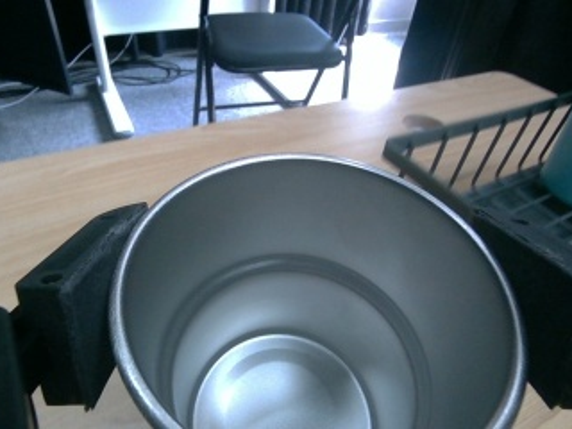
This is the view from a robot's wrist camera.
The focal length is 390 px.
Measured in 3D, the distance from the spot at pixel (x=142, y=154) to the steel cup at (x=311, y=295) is 279 millimeters.
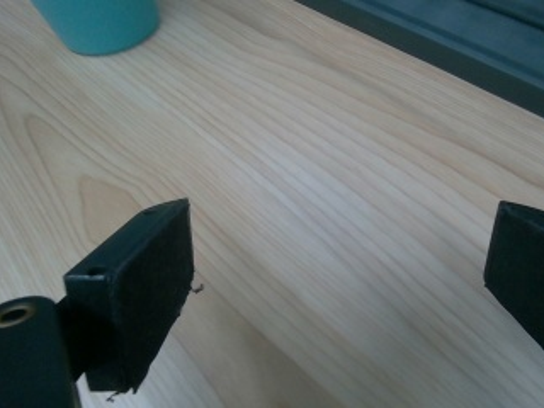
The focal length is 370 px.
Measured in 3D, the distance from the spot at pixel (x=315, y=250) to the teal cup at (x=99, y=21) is 171 millimeters.
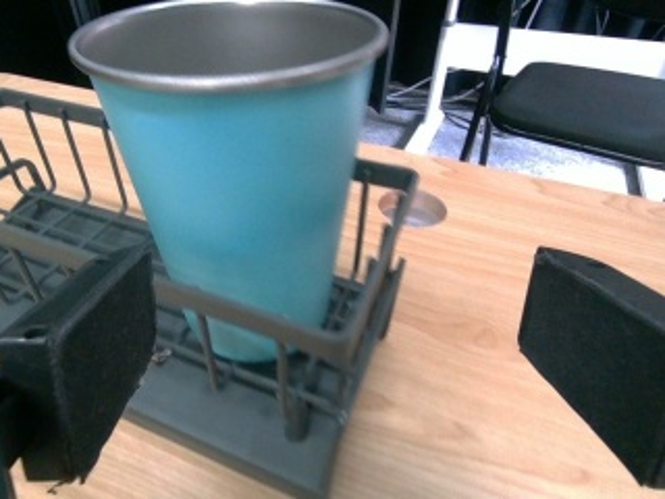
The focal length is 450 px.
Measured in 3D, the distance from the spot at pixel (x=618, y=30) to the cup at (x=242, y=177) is 1983 millimeters.
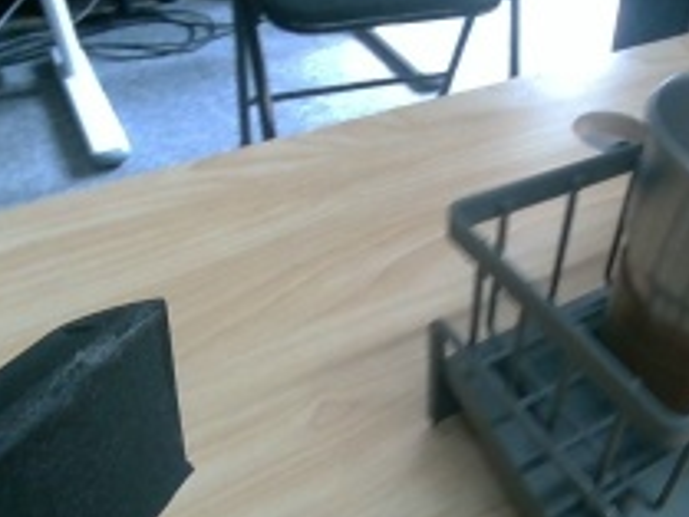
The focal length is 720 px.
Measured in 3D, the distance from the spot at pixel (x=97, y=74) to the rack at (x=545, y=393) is 1766 millimeters.
